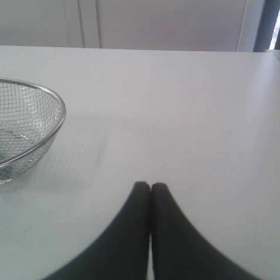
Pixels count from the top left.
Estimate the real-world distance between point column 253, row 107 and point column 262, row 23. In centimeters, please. 77.4 cm
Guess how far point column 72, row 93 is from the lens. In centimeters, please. 53.1 cm
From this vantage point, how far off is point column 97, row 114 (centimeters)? 47.1 cm
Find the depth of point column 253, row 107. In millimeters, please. 484 mm
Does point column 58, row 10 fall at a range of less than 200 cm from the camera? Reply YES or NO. YES
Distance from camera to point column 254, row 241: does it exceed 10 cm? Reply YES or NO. YES
